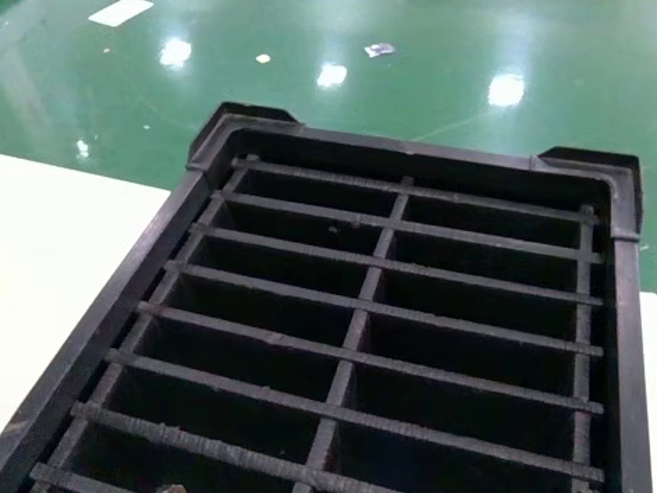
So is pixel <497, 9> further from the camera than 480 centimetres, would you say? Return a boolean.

False

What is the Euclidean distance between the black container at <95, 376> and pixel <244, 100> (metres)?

~1.857 metres.

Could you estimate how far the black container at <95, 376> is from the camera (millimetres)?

~343 millimetres.

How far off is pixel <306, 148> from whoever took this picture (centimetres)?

~45.6 centimetres.

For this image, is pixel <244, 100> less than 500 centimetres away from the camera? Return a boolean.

True

